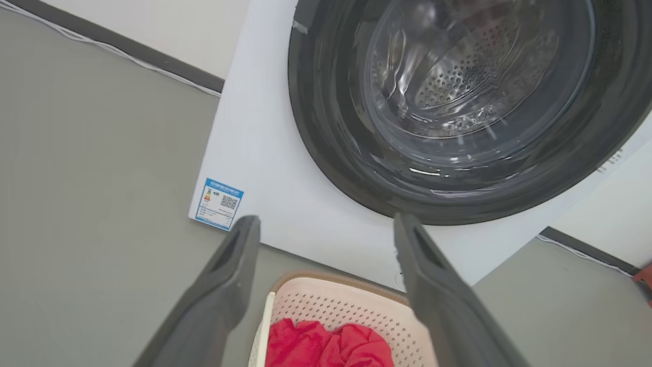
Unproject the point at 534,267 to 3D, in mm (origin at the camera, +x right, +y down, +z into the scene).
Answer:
(671, 269, 1082)

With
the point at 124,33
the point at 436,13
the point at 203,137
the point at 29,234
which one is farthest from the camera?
the point at 124,33

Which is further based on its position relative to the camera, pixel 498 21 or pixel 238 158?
pixel 238 158

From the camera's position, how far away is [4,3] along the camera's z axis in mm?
924

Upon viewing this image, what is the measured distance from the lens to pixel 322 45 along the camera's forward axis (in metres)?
0.420

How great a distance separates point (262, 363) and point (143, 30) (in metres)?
1.029

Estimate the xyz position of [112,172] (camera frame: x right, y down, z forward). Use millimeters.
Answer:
(-436, -22, 687)

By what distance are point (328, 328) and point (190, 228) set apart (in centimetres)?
32.5

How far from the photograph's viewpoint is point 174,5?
37.86 inches

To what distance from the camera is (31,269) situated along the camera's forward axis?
505 mm

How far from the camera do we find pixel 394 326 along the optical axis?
23.18 inches

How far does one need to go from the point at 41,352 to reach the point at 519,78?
0.758 metres

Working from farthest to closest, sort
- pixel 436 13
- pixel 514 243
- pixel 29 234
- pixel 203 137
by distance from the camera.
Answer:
pixel 203 137 > pixel 514 243 > pixel 29 234 > pixel 436 13

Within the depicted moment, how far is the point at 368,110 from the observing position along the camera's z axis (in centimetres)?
50.1

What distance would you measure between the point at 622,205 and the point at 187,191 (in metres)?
1.364

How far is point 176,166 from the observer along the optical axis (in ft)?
2.525

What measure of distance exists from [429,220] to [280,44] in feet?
1.200

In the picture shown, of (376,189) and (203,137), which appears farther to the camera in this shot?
(203,137)

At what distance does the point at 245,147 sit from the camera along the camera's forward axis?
0.550 metres

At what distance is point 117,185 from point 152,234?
5.38 inches

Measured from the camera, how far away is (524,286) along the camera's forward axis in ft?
3.242

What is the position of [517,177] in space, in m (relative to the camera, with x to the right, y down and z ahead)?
(0.301, -0.010, 0.528)

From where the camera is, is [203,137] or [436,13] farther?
[203,137]
